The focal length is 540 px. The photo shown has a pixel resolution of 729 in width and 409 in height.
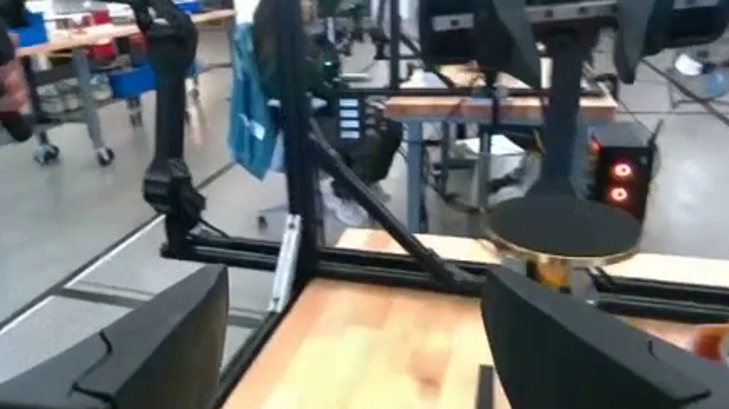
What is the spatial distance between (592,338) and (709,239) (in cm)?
309.3

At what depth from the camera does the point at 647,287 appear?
79.9cm

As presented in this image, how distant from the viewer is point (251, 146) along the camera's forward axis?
7.987 feet

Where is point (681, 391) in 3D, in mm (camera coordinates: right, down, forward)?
(35, 21, 65)

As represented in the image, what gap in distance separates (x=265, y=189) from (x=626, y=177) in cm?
199.8

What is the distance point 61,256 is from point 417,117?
2009 millimetres

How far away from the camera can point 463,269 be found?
0.850m

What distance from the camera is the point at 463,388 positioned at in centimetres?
63.9

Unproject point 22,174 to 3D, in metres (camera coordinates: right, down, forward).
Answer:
(-2.646, -0.232, 3.932)

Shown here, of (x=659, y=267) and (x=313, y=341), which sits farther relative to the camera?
(x=659, y=267)

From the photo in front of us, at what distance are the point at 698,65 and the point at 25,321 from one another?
5532mm

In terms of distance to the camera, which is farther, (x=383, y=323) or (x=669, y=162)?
(x=669, y=162)

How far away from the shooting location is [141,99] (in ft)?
15.719

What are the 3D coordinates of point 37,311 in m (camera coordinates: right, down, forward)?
(-1.437, 0.472, 2.247)

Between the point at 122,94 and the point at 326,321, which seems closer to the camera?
the point at 326,321

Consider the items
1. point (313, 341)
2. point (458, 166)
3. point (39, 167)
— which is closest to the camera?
point (313, 341)

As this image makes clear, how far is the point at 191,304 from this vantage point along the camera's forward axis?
3.22 inches

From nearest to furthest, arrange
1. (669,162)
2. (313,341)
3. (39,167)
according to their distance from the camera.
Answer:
(313,341) → (669,162) → (39,167)

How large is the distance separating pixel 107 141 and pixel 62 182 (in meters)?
0.920

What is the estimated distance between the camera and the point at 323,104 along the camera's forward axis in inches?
87.53

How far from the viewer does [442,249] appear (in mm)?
940

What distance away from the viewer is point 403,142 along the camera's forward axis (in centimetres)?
227.1

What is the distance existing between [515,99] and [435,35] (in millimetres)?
1630
